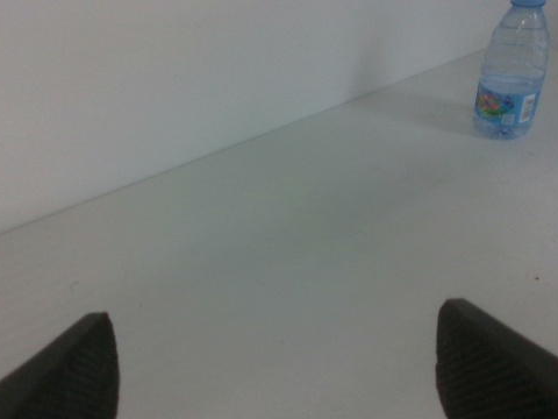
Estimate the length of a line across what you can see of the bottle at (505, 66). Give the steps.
True size ≈ 6.4 cm
Edge pixels: (483, 62), (545, 74)
Size in pixels = √((545 - 483)² + (74 - 62)²) = 63 px
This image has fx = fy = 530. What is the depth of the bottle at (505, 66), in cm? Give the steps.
Depth = focal length × true size / size in pixels = 530 × 6.4 / 63 = 53.8 cm
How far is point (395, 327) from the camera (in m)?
0.420
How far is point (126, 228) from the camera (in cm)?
55.0
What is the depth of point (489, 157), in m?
0.578
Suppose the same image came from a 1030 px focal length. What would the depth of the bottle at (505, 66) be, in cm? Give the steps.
Depth = focal length × true size / size in pixels = 1030 × 6.4 / 63 = 104.6 cm
